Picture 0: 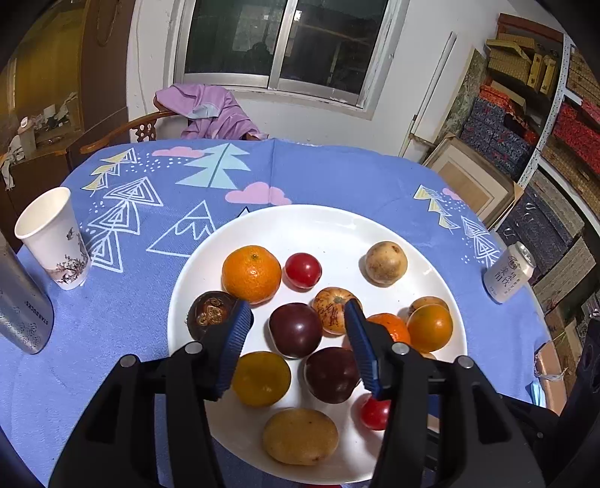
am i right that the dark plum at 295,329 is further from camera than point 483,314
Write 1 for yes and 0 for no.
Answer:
0
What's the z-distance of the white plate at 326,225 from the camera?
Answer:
249 mm
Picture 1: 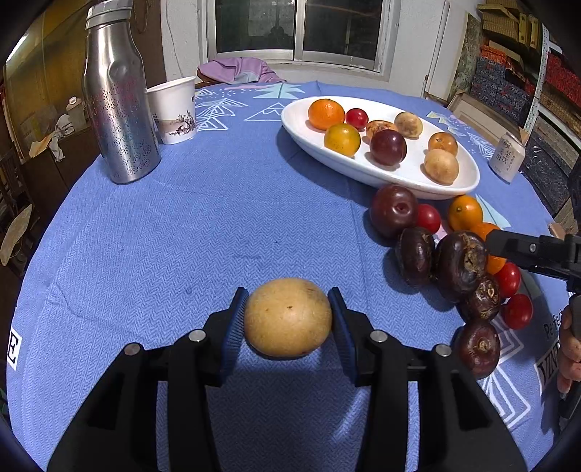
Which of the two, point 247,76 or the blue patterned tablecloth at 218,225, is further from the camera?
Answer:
point 247,76
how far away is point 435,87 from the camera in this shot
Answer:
1006 mm
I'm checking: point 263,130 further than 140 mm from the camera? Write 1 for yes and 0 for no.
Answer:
1
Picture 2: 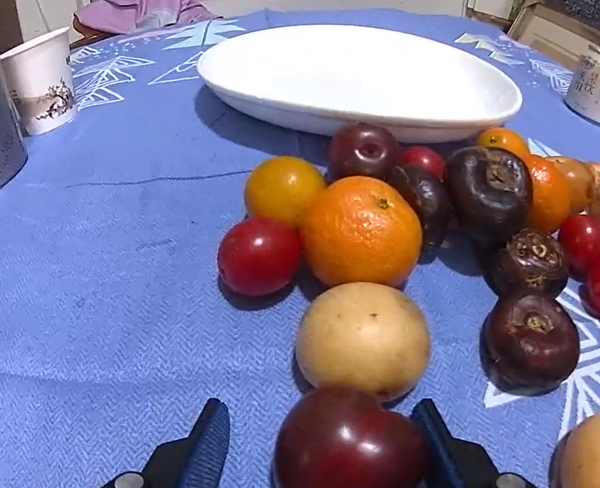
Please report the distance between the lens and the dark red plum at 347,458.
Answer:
79 mm
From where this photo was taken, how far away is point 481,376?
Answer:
130 mm
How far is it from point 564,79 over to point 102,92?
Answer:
610 mm
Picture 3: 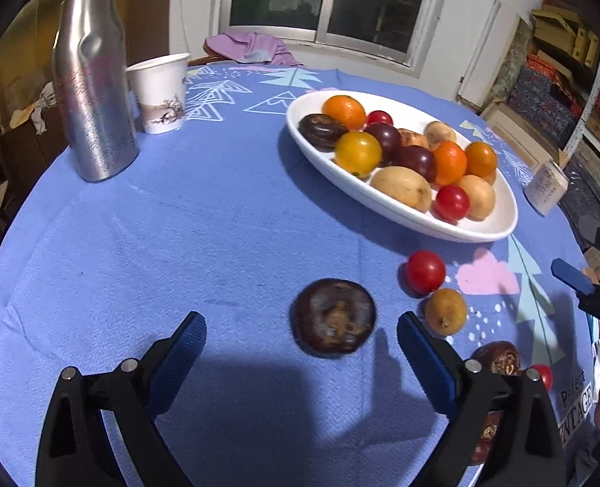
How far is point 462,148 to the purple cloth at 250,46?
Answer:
929 mm
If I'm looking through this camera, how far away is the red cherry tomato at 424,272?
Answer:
131 mm
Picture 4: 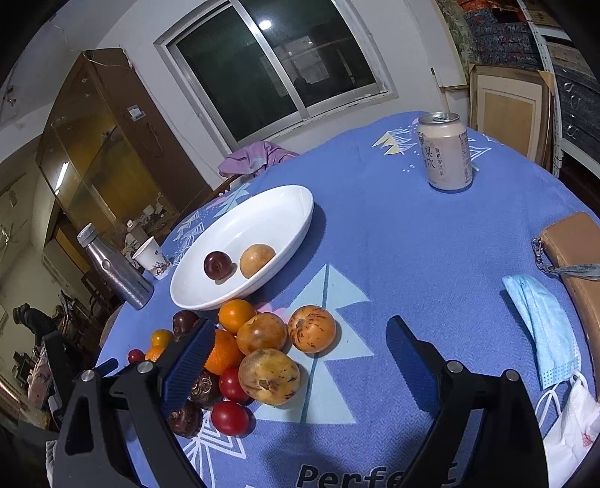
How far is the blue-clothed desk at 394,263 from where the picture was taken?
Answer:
207 mm
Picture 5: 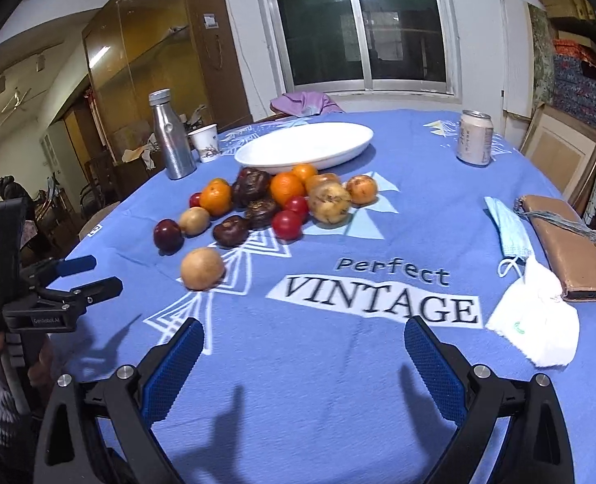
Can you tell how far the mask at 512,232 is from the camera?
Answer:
182 mm
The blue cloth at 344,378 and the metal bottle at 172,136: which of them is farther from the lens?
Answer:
the metal bottle
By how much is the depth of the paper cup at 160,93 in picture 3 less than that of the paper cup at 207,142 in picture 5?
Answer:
358 mm
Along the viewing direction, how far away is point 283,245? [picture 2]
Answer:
144 mm
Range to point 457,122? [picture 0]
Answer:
1101 mm
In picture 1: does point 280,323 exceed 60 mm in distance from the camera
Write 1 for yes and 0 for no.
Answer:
1
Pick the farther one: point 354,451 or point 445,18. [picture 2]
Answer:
point 445,18
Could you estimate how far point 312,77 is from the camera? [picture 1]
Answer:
1078 mm
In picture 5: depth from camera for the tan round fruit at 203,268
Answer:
217 mm
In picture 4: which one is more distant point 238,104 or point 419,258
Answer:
point 238,104
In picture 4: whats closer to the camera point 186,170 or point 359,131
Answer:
point 359,131
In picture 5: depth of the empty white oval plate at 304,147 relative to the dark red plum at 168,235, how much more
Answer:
206 mm
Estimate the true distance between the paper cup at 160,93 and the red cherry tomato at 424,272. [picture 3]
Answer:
278 mm
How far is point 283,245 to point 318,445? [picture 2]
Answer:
78 mm
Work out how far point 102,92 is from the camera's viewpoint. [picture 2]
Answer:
337 mm
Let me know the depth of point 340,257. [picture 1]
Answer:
148 mm
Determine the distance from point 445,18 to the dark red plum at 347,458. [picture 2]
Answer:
770 mm
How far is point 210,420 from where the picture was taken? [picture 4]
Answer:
164 mm
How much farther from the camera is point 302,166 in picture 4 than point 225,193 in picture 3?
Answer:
344 mm
